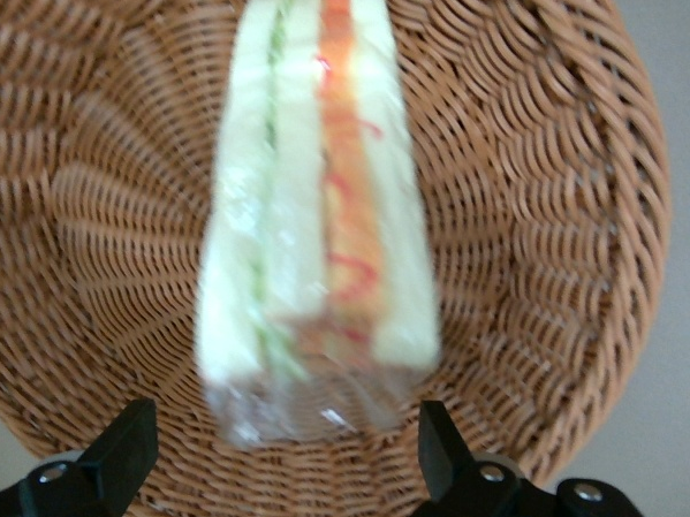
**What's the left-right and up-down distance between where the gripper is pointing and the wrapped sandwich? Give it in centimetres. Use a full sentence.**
Lining up the fingers on the wrapped sandwich means moving them 1.0 cm right and 7.3 cm up.

